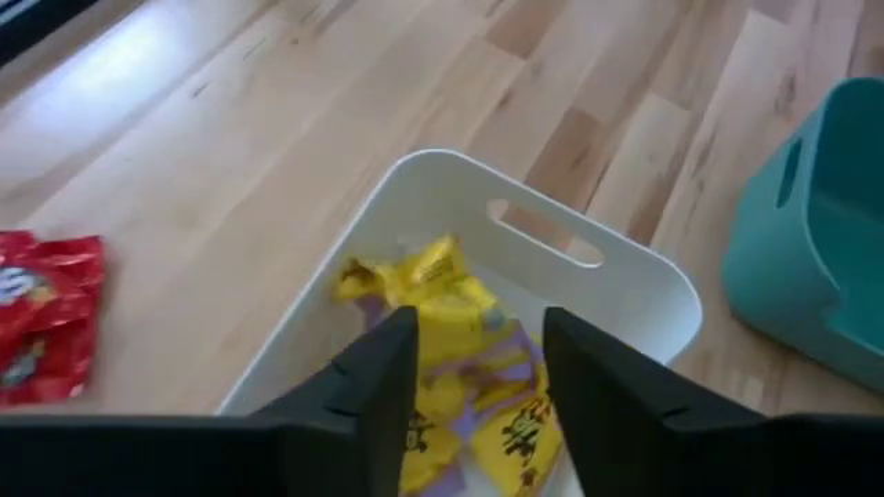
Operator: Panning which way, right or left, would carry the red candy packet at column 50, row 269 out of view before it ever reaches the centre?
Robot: right
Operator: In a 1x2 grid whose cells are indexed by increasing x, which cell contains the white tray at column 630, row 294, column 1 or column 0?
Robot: column 1
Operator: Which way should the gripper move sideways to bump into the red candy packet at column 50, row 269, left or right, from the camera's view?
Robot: left
